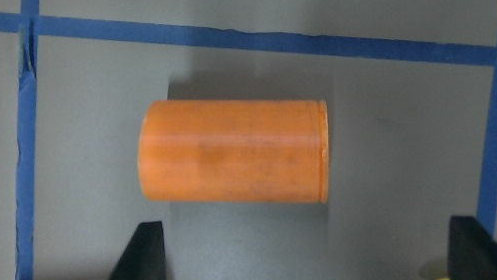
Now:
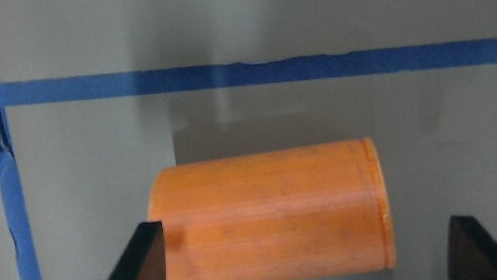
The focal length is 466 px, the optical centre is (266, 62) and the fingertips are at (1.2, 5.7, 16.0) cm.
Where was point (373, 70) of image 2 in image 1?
[336, 52]
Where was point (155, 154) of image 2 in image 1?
[151, 90]
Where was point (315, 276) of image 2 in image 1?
[263, 196]
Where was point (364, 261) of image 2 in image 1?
[303, 185]
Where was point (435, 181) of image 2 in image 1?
[371, 148]
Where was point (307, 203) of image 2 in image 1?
[266, 137]
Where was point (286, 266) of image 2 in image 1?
[241, 182]
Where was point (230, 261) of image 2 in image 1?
[198, 174]
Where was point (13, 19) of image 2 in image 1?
out of view
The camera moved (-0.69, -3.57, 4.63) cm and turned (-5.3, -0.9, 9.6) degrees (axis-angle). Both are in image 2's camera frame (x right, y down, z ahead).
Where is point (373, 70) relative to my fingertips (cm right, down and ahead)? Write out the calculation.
Match in image 1: (336, 52)
Lens distortion: small
With the camera's turn undone = (336, 52) rotated by (5.3, 0.9, -9.6) degrees = (338, -4)
Disparity in y = -4 - 70 = -74 px
Pixels from centre = -4 - 62 = -66 px
Depth = (focal length * move down - pixels from centre * move ahead) / disparity = (466 * (-3.57) - (-66) * 4.63) / (-74) = (-1663.62 - (-305.58)) / (-74) = -1358.04 / (-74) = 18.4 cm
Right of the camera = (x - centre x) * depth / focal length = (373 - 266) * 18.4 / 466 = 4.2 cm
Down from the camera = (y - centre y) * depth / focal length = (70 - 62) * 18.4 / 466 = 0.3 cm
From the fingertips = (right, down, depth) - fingertips = (4.2, 0.3, 18.4) - (1.2, 5.7, 16.0) = (3.0, -5.4, 2.4) cm
Between the fingers? no
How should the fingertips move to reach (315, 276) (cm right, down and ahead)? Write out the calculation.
Match in image 1: (263, 196)
Lens distortion: small
With the camera's turn undone = (263, 196) rotated by (5.3, 0.9, -9.6) degrees = (289, 149)
Disparity in y = 149 - 276 = -127 px
Pixels from centre = 149 - 62 = 87 px
Depth = (focal length * move down - pixels from centre * move ahead) / disparity = (466 * (-3.57) - 87 * 4.63) / (-127) = (-1663.62 - 402.81) / (-127) = -2066.43 / (-127) = 16.3 cm
Right of the camera = (x - centre x) * depth / focal length = (315 - 266) * 16.3 / 466 = 1.7 cm
Down from the camera = (y - centre y) * depth / focal length = (276 - 62) * 16.3 / 466 = 7.5 cm
From the fingertips = (right, down, depth) - fingertips = (1.7, 7.5, 16.3) - (1.2, 5.7, 16.0) = (0.5, 1.8, 0.3) cm
Between the fingers? maybe
